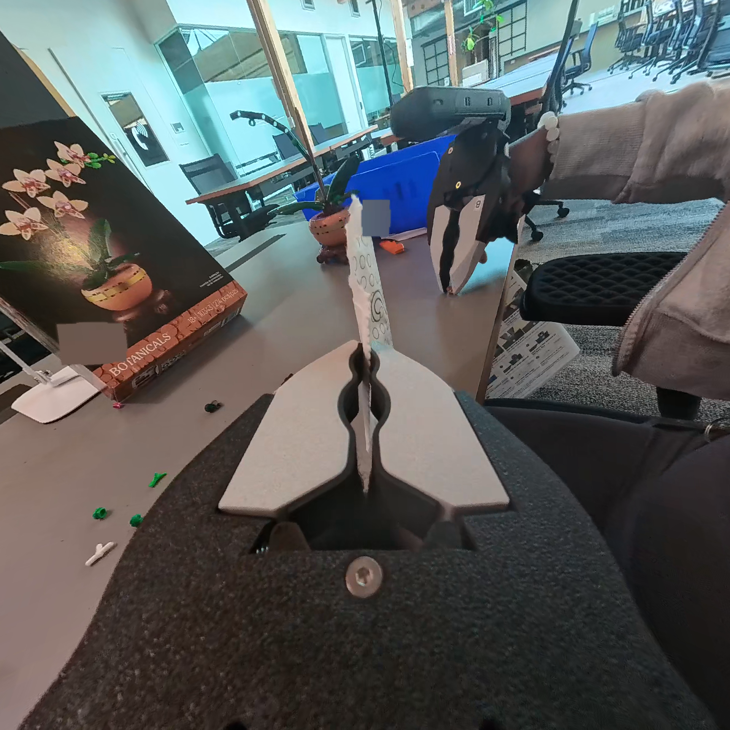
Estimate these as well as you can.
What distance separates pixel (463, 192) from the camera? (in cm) ~31.1 centimeters.
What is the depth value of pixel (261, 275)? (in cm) ~58.8 centimeters.
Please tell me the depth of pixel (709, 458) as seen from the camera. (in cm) ~19.0 centimeters.
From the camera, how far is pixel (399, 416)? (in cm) ~8.6 centimeters.
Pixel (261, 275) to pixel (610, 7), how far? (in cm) ~784.7 centimeters.
